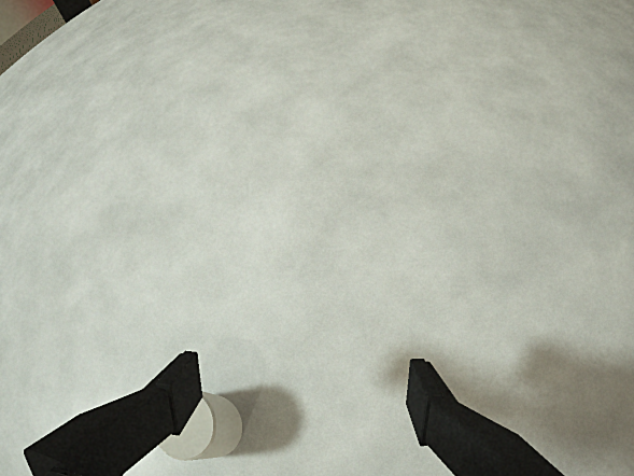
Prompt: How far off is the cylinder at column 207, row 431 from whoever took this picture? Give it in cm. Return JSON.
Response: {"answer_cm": 16.0}

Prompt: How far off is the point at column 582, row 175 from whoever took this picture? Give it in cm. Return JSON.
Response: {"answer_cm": 23.4}

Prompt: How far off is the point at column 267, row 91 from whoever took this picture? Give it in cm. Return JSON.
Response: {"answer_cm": 32.5}

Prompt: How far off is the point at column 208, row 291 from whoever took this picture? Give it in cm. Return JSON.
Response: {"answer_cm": 23.8}

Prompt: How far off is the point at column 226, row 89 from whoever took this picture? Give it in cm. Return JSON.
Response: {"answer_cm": 33.6}

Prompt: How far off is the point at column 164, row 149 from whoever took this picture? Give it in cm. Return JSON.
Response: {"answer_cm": 31.1}

